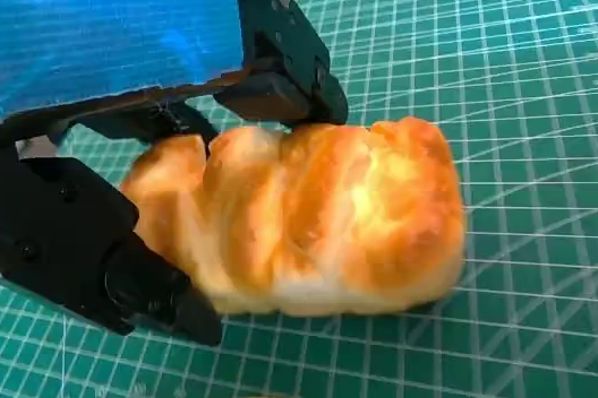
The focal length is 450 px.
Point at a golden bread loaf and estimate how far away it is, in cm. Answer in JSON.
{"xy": [321, 219], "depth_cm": 11.6}
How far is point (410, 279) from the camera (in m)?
0.11
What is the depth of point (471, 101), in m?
0.18
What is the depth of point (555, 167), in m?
0.15
